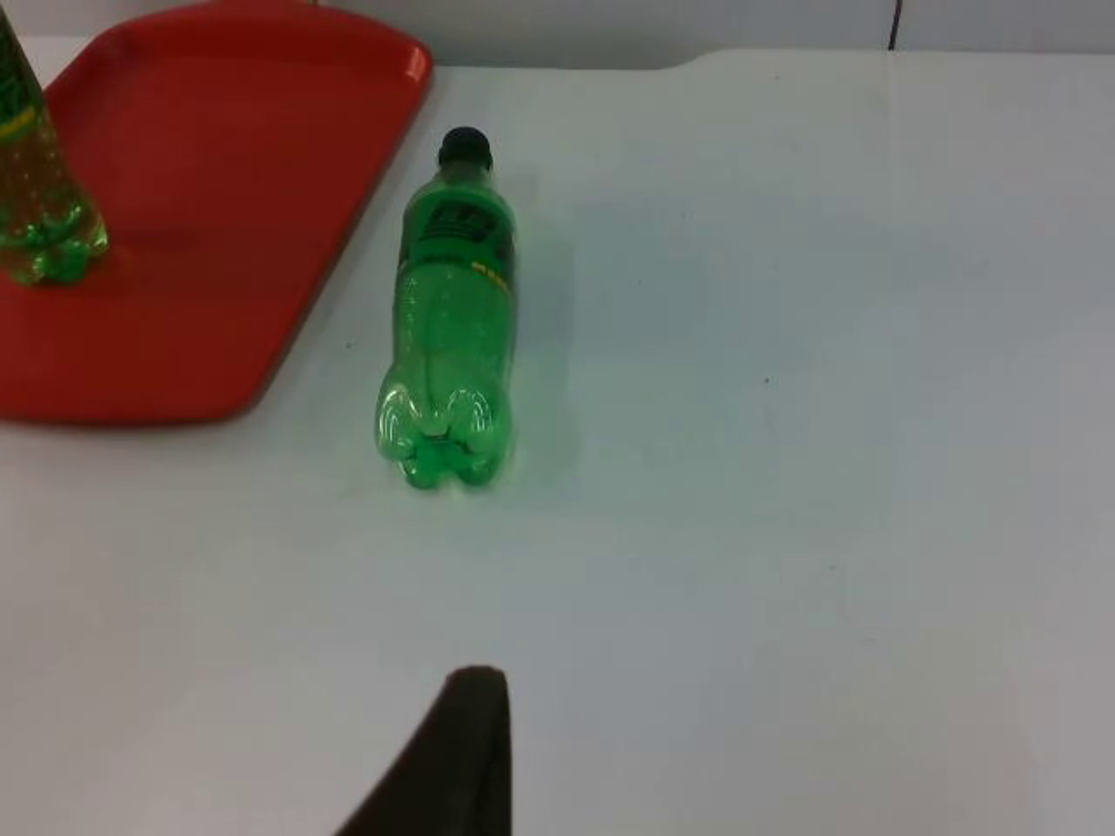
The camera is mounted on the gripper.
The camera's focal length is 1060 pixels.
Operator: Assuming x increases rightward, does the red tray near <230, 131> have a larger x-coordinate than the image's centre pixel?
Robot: no
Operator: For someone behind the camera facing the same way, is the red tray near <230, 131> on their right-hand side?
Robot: no
